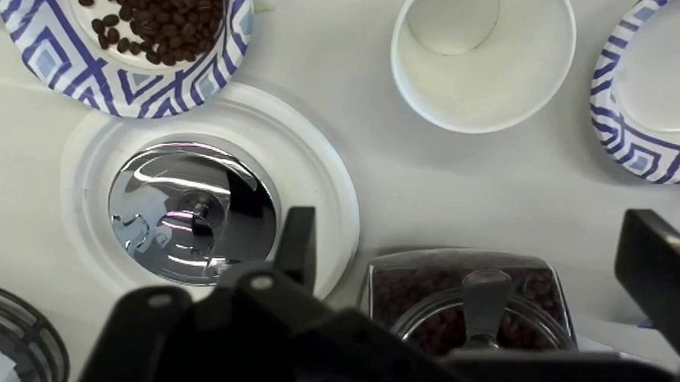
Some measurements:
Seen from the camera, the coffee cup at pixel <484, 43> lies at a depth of 14 inches.
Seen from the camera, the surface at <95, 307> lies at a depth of 20 inches.
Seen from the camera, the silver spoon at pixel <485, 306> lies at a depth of 14 inches.
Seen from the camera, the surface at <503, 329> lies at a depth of 14 inches.
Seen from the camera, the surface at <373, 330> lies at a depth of 4 inches.
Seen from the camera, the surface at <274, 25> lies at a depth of 15 inches.
